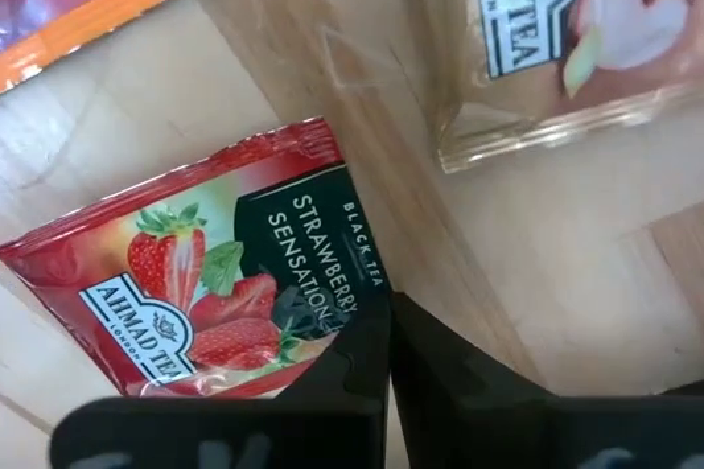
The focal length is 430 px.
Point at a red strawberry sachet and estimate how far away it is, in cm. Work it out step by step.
Position in the image: (205, 276)
Edge pixels: (80, 342), (366, 222)
Apparent size = √((366 − 80)² + (342 − 222)²) = 310 px
True size ≈ 7.3 cm
Depth = focal length × true size / apparent size = 430 × 7.3 / 310 = 10.1 cm
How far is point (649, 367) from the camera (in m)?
0.117
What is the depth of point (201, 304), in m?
0.098
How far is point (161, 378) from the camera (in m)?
0.108
